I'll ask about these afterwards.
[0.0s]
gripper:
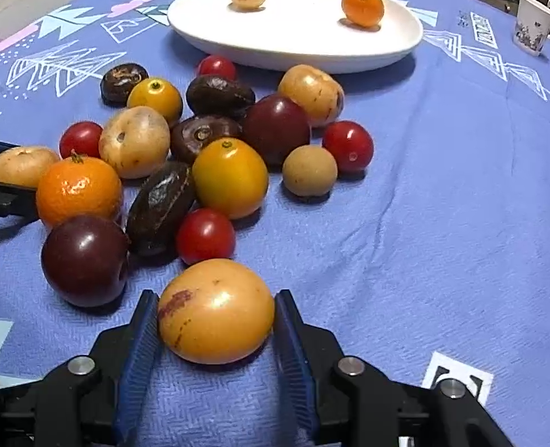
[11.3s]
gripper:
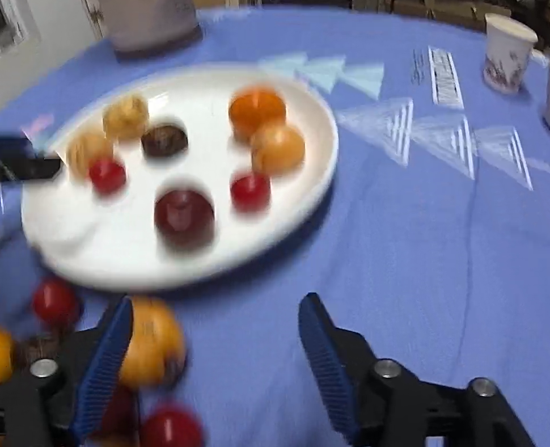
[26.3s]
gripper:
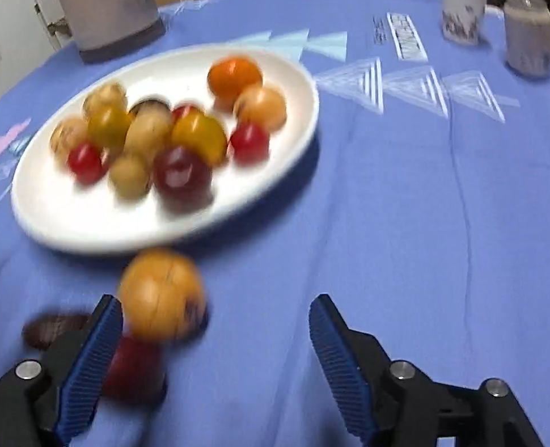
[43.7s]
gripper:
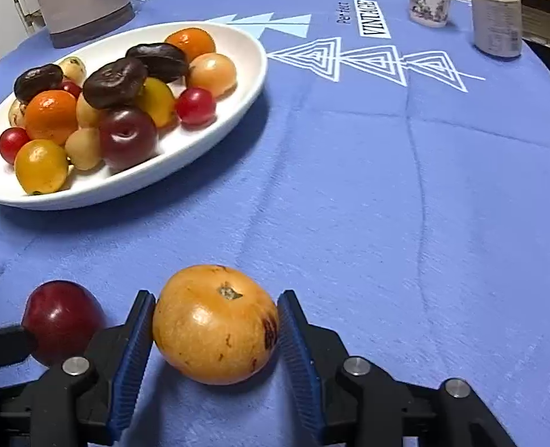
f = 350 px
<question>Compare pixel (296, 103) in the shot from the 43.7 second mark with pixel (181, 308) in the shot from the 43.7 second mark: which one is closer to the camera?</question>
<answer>Pixel (181, 308) in the shot from the 43.7 second mark.</answer>
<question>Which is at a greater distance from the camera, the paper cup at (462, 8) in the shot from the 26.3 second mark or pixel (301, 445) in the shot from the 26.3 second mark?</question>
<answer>The paper cup at (462, 8) in the shot from the 26.3 second mark.</answer>
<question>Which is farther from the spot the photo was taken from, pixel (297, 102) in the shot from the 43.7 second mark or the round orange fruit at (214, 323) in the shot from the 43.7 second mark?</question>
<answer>Pixel (297, 102) in the shot from the 43.7 second mark.</answer>
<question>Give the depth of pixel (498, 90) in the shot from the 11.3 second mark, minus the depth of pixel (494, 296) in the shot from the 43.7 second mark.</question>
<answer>20.6 centimetres.</answer>
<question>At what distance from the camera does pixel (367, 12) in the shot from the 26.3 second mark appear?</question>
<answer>45.7 centimetres.</answer>
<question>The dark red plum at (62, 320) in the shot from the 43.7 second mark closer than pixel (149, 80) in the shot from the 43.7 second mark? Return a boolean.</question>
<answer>True</answer>
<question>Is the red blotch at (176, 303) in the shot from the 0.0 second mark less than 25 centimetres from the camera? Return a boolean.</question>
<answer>True</answer>
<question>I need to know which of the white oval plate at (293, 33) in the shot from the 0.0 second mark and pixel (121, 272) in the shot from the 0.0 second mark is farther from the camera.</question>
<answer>The white oval plate at (293, 33) in the shot from the 0.0 second mark.</answer>
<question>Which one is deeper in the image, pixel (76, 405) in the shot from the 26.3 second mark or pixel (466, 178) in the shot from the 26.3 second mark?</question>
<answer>Pixel (466, 178) in the shot from the 26.3 second mark.</answer>
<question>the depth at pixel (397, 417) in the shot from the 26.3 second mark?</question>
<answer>6.6 centimetres.</answer>
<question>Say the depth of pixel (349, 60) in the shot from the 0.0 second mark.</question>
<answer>23.3 centimetres.</answer>
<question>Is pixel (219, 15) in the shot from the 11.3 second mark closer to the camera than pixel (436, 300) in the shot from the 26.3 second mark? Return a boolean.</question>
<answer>False</answer>
